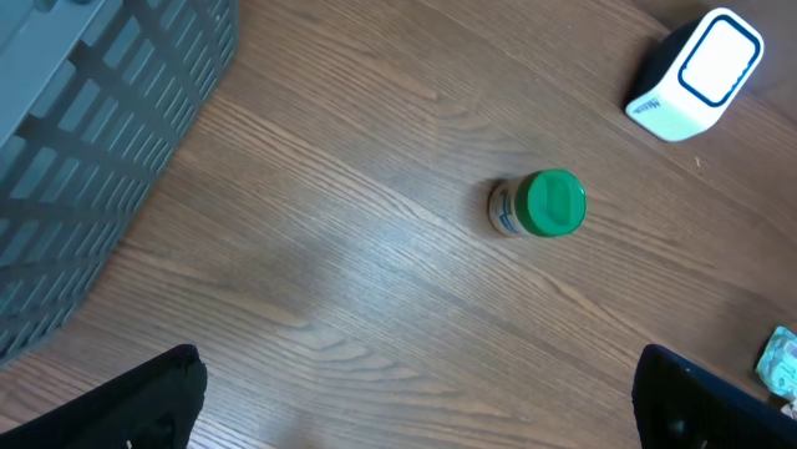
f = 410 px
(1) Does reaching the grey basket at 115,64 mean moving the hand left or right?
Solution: In this image, the grey basket at 115,64 sits on the gripper's left.
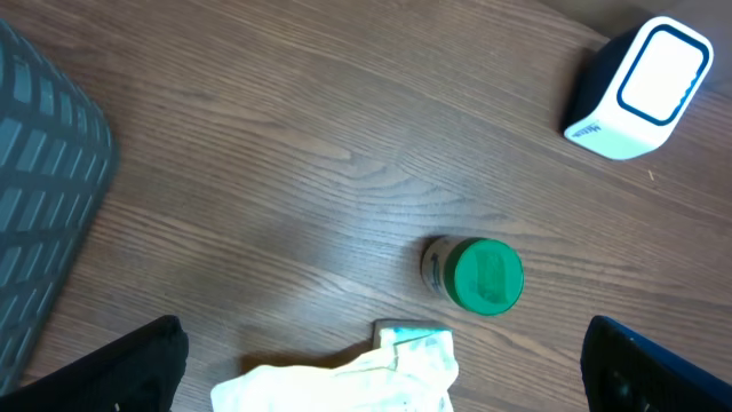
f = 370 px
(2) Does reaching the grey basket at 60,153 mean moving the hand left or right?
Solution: In this image, the grey basket at 60,153 sits on the gripper's left.
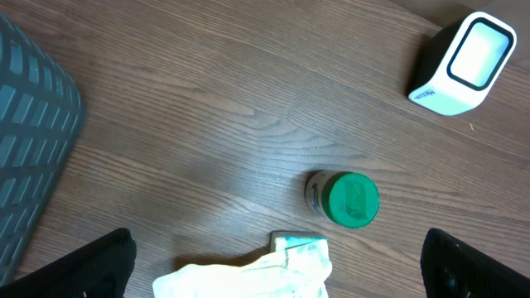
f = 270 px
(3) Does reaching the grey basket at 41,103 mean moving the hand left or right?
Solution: In this image, the grey basket at 41,103 sits on the gripper's left.
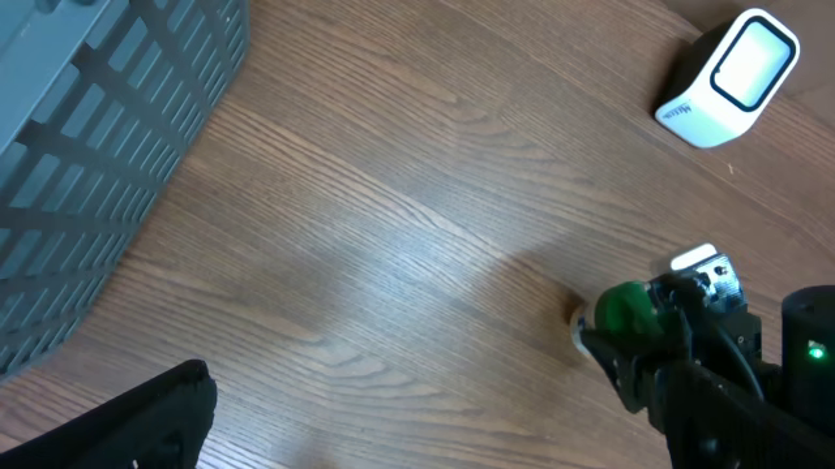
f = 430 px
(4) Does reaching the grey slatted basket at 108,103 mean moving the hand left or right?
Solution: In this image, the grey slatted basket at 108,103 sits on the gripper's left.
